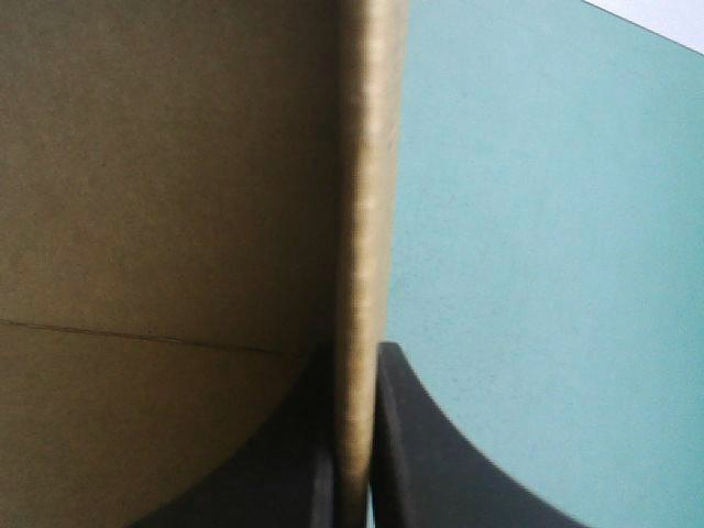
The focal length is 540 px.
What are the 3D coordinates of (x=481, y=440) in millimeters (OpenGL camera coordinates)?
(89, -139, -375)

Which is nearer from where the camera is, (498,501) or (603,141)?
(498,501)

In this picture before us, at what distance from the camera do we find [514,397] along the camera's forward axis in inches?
15.37

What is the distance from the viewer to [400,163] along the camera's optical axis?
410 mm

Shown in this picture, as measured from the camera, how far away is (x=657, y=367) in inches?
17.10

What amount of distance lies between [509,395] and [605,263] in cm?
14.2

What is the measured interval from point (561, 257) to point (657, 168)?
14.1cm

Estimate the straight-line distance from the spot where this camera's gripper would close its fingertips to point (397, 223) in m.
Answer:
0.279

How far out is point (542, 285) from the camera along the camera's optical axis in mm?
421

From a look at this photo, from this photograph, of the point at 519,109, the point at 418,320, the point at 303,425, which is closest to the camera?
the point at 303,425

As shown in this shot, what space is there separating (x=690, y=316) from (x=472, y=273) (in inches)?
8.00

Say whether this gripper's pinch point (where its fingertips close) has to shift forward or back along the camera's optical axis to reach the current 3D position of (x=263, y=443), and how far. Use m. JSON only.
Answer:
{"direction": "back", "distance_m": 0.044}

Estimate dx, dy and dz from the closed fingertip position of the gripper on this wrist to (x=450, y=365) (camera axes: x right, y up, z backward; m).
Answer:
(0.068, -0.057, -0.259)

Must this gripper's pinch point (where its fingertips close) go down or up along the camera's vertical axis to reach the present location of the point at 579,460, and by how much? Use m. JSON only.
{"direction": "down", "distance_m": 0.127}

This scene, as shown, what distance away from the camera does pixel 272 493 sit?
6.5 centimetres

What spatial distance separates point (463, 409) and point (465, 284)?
0.289ft

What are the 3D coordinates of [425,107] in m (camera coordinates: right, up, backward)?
(0.059, 0.103, -0.429)

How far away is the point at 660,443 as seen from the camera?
0.418 meters

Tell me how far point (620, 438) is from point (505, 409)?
0.099m

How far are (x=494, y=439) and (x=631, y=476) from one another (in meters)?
0.117

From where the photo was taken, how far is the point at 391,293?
14.99 inches

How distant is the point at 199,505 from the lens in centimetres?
6.2

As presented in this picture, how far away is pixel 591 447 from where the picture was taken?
40.0 cm

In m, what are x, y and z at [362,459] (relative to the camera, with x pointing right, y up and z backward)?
(0.002, -0.036, -0.088)

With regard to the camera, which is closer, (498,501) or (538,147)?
(498,501)

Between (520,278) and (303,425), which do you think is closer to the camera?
(303,425)

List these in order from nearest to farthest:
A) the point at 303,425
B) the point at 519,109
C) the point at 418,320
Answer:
the point at 303,425
the point at 418,320
the point at 519,109
